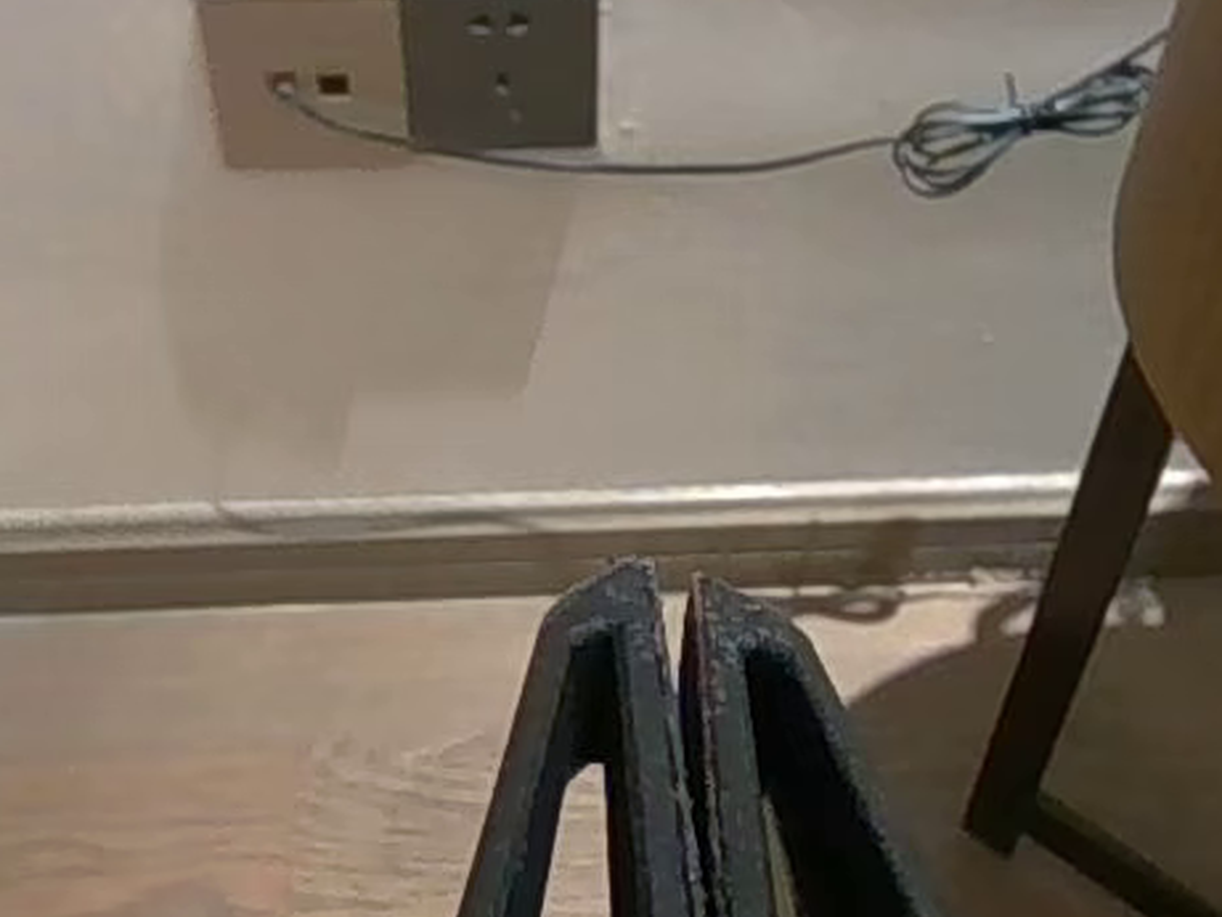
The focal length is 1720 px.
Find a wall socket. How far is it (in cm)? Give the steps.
Location: (451, 54)
Edge pixels: (208, 81), (597, 55)
Apparent span = √((597 - 208)² + (81 - 55)²) = 390 px
Actual span ≈ 17.4 cm
Depth = focal length · actual span / apparent span = 1720 · 17.4 / 390 = 76.7 cm
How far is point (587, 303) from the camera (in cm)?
88.4
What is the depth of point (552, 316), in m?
0.890
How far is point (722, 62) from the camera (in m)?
0.769
